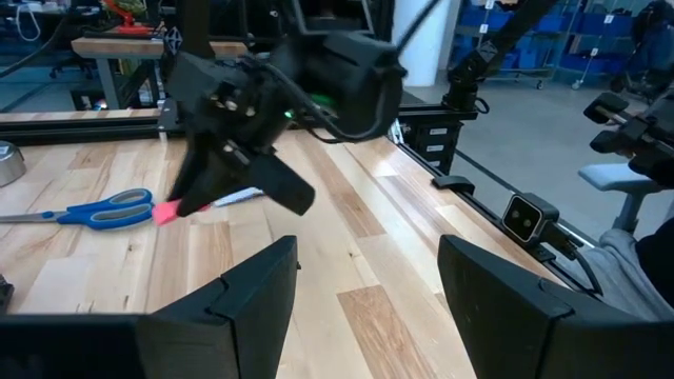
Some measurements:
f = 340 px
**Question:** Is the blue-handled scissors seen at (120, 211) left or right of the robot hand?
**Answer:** left

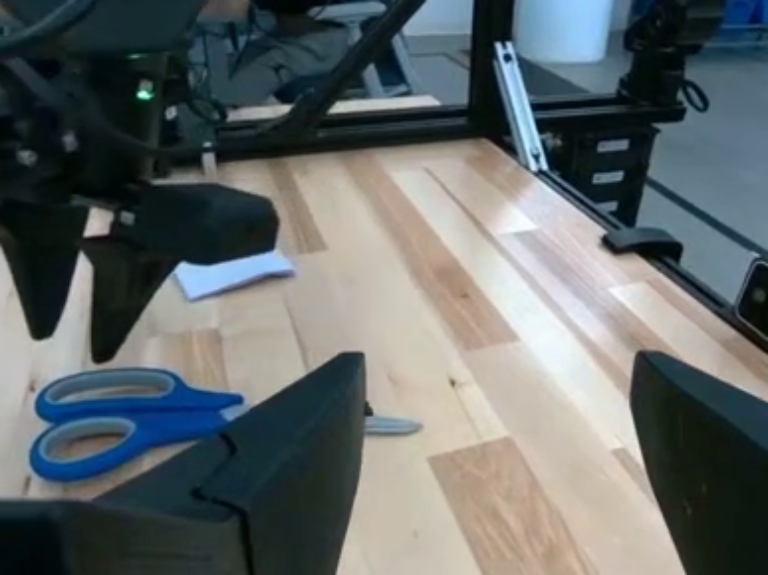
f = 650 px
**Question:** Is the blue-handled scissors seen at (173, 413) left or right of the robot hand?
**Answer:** left

